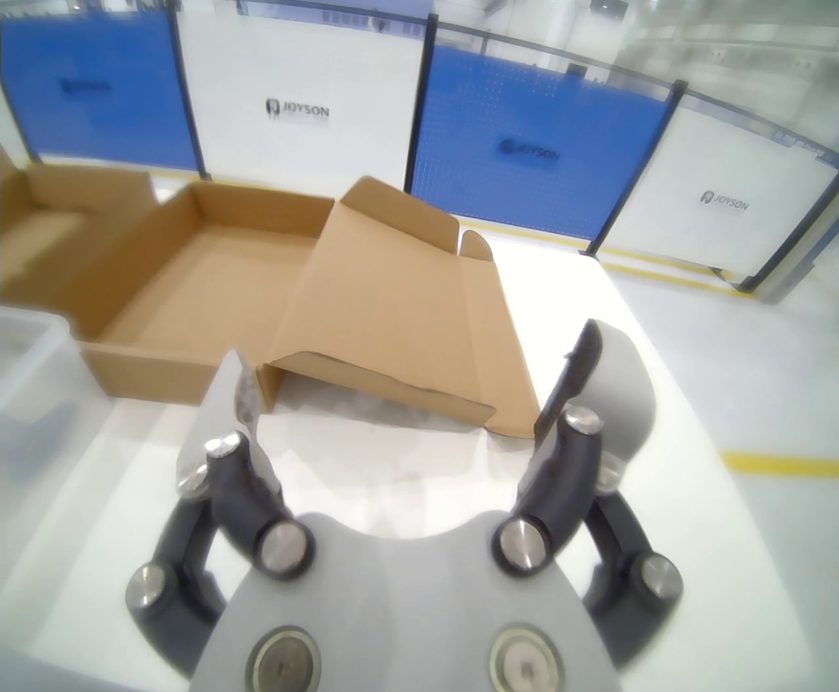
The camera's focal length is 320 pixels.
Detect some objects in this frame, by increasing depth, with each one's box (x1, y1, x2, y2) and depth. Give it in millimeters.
open brown cardboard box: [52, 178, 538, 437]; 354 mm
white partition panel: [178, 12, 422, 195]; 1931 mm
blue partition panel: [412, 46, 665, 240]; 1982 mm

